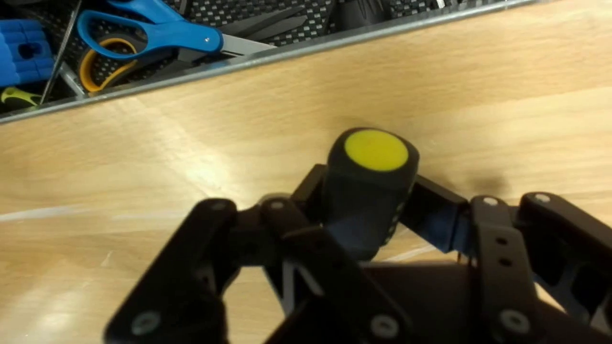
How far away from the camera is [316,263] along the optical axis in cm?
8.5

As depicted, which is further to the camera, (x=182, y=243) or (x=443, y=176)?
(x=443, y=176)

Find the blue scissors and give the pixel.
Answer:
(184, 36)

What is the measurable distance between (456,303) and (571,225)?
0.166 ft

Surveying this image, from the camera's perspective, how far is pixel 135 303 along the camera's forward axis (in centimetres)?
7.8

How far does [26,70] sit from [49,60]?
0.020 meters

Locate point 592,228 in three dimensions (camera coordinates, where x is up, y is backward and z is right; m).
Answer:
(-0.016, -0.101, 0.082)

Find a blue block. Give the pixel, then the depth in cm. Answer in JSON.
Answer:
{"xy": [16, 61], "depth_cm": 27.8}

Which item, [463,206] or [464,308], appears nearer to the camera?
[464,308]

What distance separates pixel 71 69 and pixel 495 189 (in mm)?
336

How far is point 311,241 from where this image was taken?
0.304 feet

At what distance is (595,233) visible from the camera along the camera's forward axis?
100 mm

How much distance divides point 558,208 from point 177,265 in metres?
0.115

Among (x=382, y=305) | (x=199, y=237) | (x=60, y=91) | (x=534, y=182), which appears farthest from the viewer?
(x=60, y=91)

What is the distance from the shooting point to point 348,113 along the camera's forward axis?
149mm

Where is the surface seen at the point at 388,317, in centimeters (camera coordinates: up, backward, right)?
(-2.8, -6.9, 1.6)

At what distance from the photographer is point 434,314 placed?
0.257 ft

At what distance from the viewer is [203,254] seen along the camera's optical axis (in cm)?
9.4

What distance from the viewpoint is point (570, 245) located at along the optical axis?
103mm
